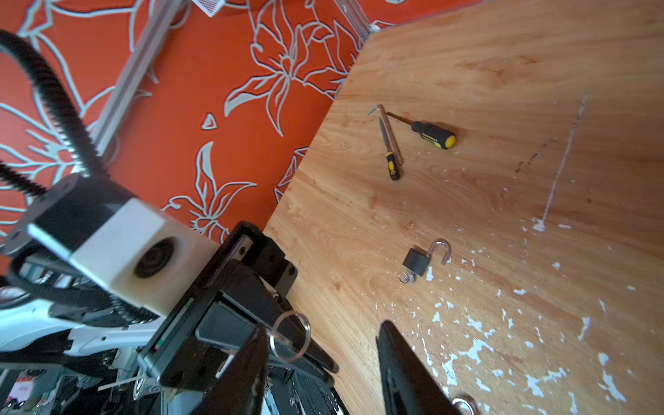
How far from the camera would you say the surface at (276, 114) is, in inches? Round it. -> 27
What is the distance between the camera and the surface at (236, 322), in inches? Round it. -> 5
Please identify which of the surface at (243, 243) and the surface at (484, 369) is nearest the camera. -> surface at (243, 243)
